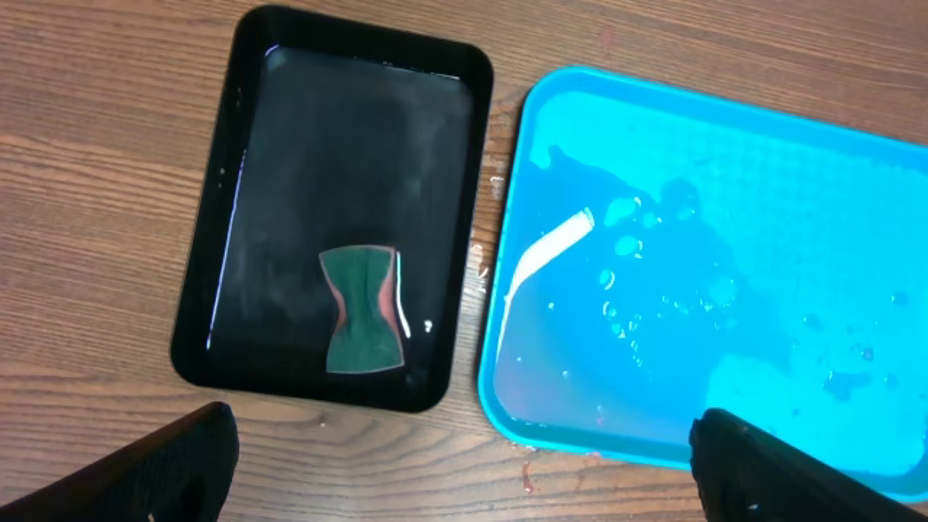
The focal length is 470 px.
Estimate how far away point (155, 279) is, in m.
0.344
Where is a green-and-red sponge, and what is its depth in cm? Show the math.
Position in the image: (363, 308)
Opposite edges: (358, 245), (365, 374)
Size in the image = sqrt((365 - 358)^2 + (374 - 245)^2) = 129 px
True size ≈ 9.1 cm
Depth = focal length * true size / size in the image = 470 * 9.1 / 129 = 33.2 cm
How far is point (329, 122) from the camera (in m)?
0.368
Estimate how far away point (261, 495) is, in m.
0.342
